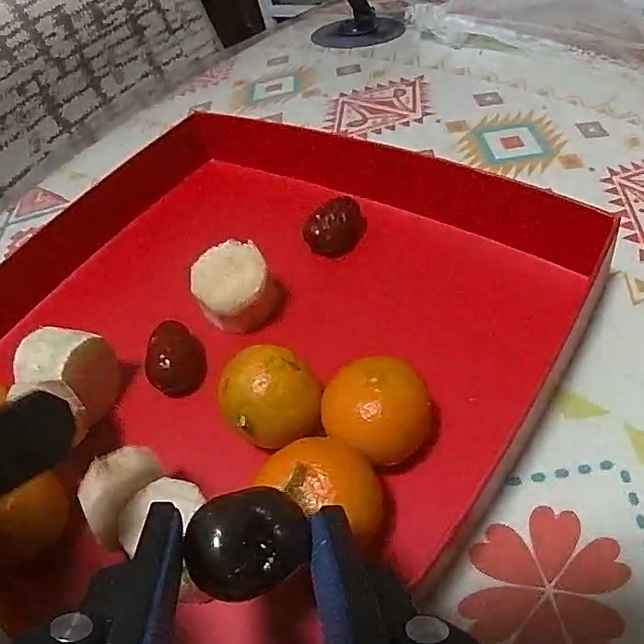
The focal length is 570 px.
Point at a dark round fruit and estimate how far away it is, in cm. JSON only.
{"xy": [248, 554], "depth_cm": 11.5}
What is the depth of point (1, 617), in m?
0.141
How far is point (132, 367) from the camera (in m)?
0.231
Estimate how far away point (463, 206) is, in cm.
22.0
